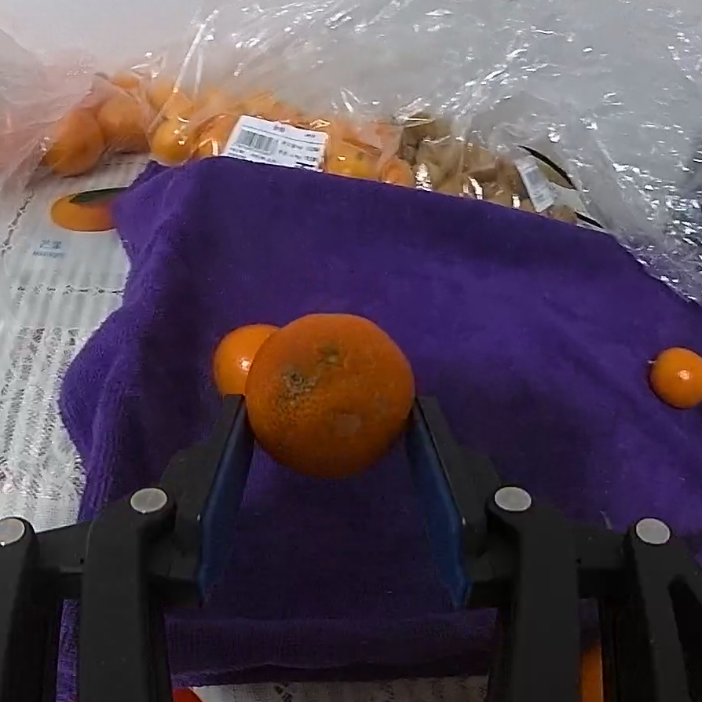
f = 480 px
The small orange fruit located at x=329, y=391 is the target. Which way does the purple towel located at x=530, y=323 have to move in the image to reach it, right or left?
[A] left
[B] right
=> [A]
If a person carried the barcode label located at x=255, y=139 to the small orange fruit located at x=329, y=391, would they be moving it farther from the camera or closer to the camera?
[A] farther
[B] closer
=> [B]
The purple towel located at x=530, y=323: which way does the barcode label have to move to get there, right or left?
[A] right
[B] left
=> [A]
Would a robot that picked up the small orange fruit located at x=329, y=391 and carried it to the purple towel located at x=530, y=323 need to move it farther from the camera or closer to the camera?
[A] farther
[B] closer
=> [A]
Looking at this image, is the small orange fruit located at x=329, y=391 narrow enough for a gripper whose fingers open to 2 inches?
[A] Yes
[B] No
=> [A]
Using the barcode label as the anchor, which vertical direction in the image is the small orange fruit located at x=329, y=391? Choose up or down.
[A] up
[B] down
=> [B]
